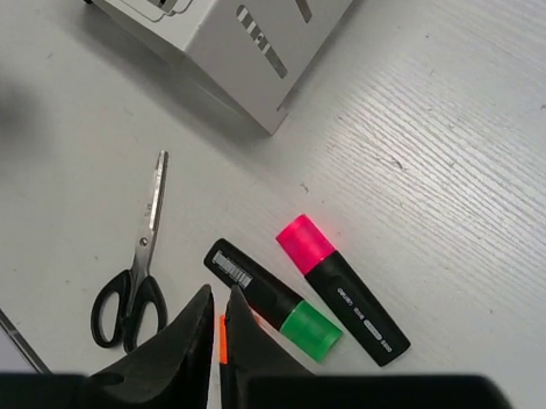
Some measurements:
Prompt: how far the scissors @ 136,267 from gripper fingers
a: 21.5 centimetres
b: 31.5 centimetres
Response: a

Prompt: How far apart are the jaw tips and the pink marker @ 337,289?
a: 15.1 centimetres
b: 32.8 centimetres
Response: a

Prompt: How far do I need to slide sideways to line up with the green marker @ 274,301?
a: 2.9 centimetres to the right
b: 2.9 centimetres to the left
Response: a

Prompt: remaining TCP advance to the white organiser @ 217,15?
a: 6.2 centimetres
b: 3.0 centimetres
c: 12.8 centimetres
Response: c

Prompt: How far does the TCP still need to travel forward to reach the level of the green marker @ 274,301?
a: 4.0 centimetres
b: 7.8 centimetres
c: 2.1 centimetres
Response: b

